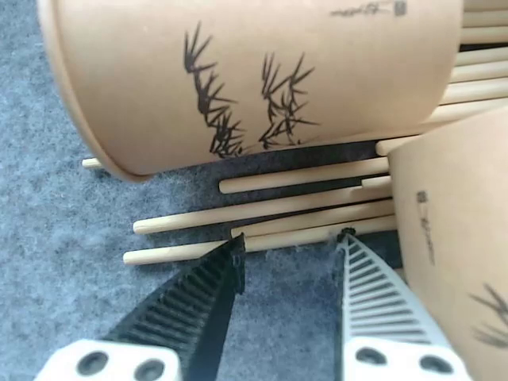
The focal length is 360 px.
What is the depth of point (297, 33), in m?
0.08
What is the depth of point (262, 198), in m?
0.14
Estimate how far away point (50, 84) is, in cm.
16.6
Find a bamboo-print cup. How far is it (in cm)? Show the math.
Position in the image: (170, 83)
Opposite edges: (60, 90), (443, 90)
Size in pixels = 443 - 60 = 383 px
True size ≈ 9.5 cm
Distance = focal length · true size / size in pixels = 360 · 9.5 / 383 = 8.9 cm
